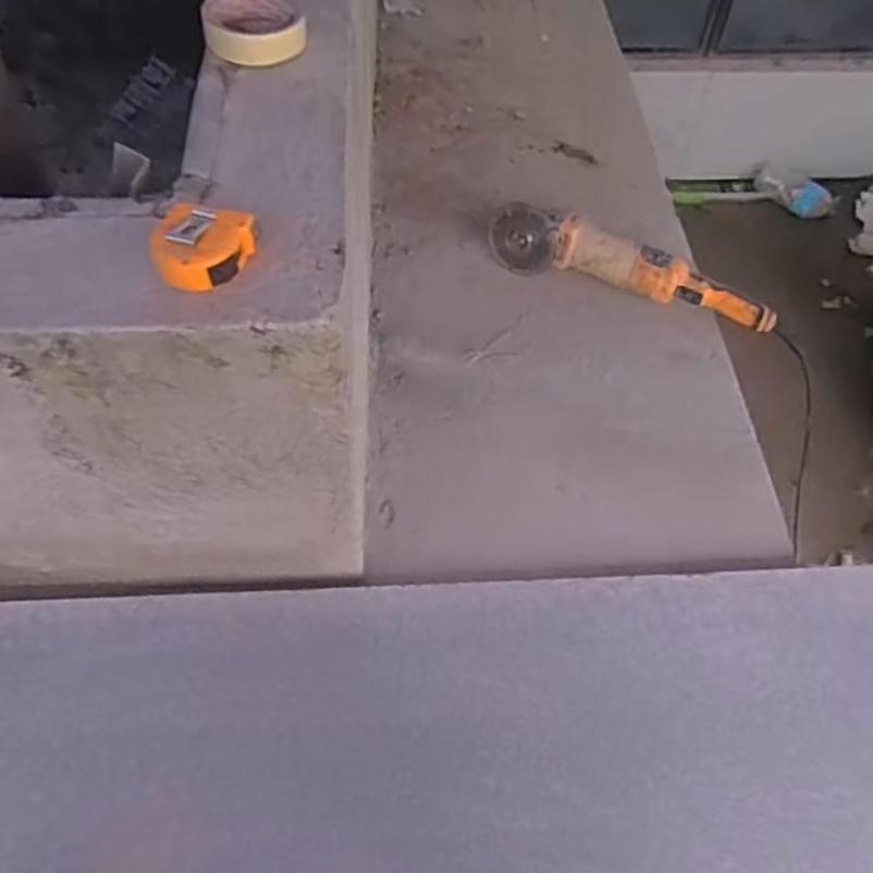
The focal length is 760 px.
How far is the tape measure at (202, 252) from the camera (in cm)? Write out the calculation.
Edge pixels: (149, 247), (255, 247)
Actual span ≈ 6.7 cm
Span in pixels = 255 - 149 = 106 px
Distance from the camera = focal length · actual span / span in pixels = 760 · 6.7 / 106 = 48.0 cm
